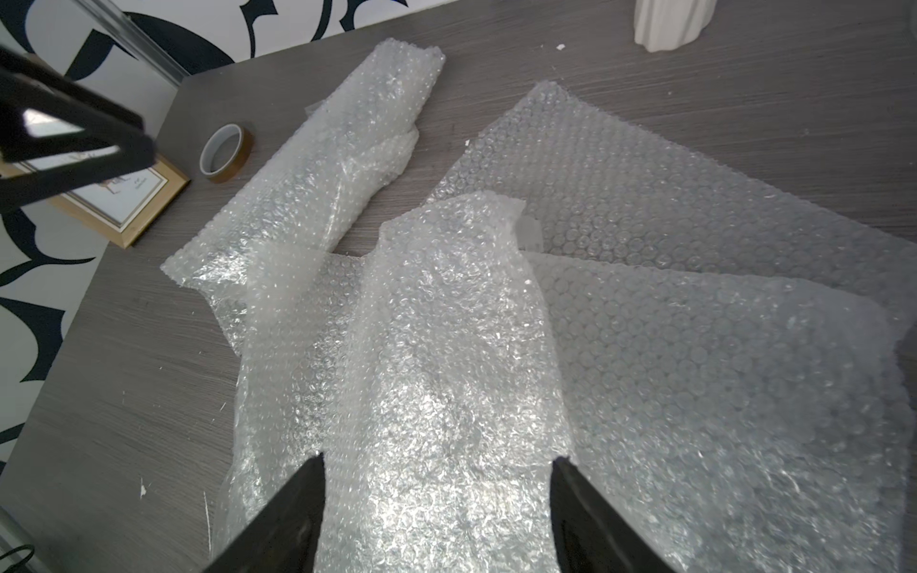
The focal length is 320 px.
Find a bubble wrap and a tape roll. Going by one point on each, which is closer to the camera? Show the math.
Bubble wrap: at (345, 153), depth: about 29.0 cm
Tape roll: at (221, 174), depth: about 46.4 cm
Depths: 29.0 < 46.4
Answer: bubble wrap
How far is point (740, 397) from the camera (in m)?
0.19
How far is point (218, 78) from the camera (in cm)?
61.0
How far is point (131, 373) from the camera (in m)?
0.43
